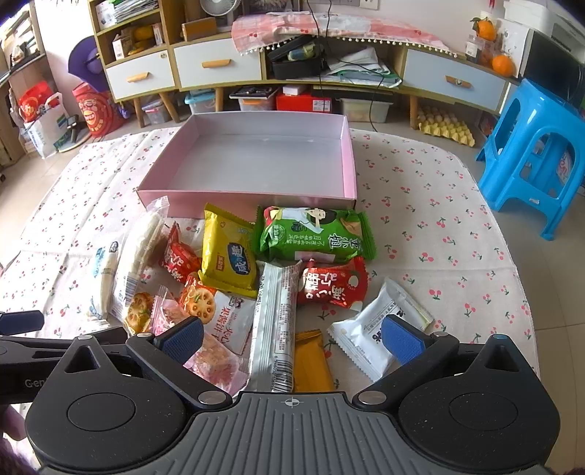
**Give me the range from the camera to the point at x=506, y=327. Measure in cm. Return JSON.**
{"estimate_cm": 21.8}

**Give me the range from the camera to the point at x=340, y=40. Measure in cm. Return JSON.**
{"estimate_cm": 84.6}

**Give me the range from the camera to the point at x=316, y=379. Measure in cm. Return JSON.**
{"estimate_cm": 19.9}

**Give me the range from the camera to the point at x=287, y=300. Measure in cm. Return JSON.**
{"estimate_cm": 22.1}

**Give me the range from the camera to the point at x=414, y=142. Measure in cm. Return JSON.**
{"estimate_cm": 42.2}

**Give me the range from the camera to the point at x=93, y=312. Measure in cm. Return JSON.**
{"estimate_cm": 21.6}

